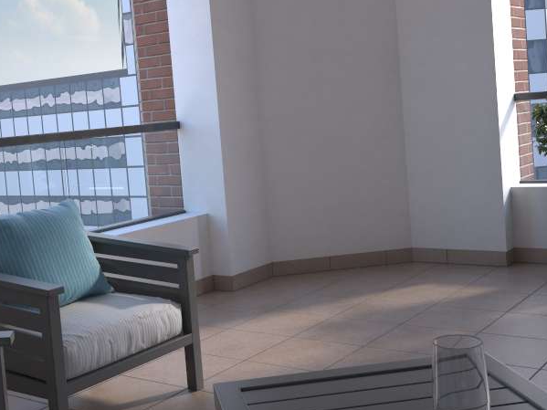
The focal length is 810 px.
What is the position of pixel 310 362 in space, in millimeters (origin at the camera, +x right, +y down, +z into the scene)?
(160, 700, 3666)

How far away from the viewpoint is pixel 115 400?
334cm

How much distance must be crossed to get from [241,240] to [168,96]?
1055 mm

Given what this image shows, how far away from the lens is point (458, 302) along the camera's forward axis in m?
4.54

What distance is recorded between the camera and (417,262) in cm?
567

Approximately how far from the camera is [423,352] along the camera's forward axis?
12.2 ft

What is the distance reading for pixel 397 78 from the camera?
5.55 m

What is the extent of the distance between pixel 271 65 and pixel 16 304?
2805mm

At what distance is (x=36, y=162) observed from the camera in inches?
169

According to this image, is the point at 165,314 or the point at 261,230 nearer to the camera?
the point at 165,314

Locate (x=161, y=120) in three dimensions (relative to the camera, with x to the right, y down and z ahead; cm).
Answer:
(-74, -56, 531)

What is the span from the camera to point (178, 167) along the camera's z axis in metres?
5.25

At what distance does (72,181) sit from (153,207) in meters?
0.69

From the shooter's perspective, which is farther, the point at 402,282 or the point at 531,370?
the point at 402,282

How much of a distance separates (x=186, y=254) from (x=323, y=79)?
2494mm

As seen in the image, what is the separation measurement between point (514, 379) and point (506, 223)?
3523 millimetres

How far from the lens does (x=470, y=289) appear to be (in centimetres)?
480

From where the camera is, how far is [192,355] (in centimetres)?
338

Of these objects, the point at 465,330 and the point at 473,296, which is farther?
the point at 473,296

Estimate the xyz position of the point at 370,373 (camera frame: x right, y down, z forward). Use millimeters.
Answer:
(238, 415, 2056)

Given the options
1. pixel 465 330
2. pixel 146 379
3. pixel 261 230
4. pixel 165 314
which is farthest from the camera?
pixel 261 230

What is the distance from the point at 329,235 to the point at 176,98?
4.59ft

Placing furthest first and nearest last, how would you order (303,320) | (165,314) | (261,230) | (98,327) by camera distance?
(261,230)
(303,320)
(165,314)
(98,327)
